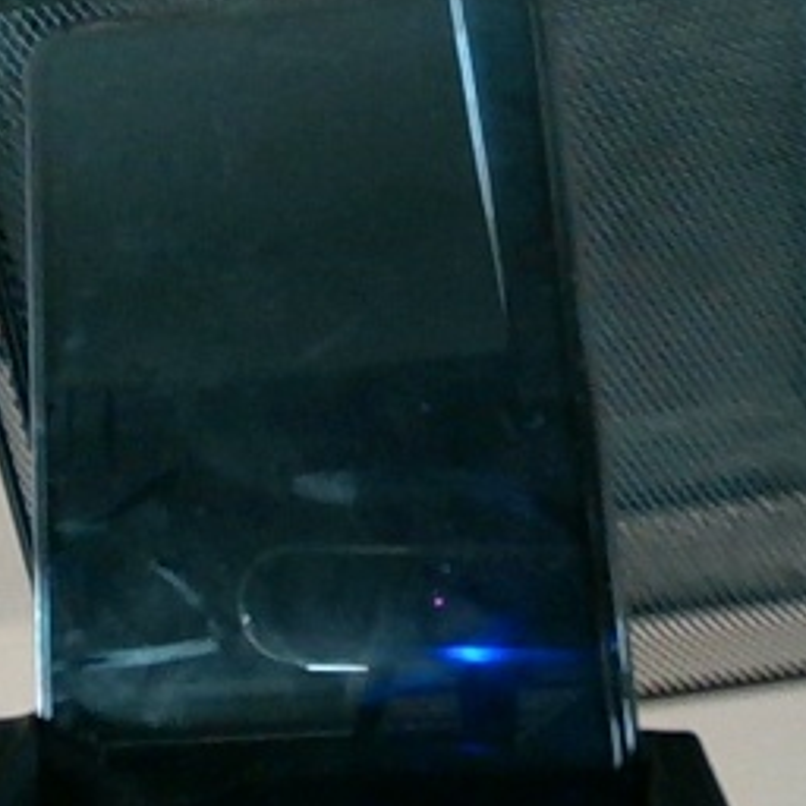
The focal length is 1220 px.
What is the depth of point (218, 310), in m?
0.16
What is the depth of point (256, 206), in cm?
15.9
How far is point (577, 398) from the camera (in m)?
0.15
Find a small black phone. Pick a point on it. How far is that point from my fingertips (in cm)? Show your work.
Where the fingertips would meet: pixel (352, 776), depth ≈ 16.4 cm
Small black phone: pixel (322, 524), depth ≈ 15.3 cm
Forward = object depth − fingertip depth = 15.3 − 16.4 = -1.1 cm
Right of the fingertips ≈ -0.3 cm
Down from the fingertips ≈ -3.6 cm
Straight-line distance = √(forward² + right² + down²) = √((-1.1)² + (-0.3)² + (-3.6)²) = 3.8 cm
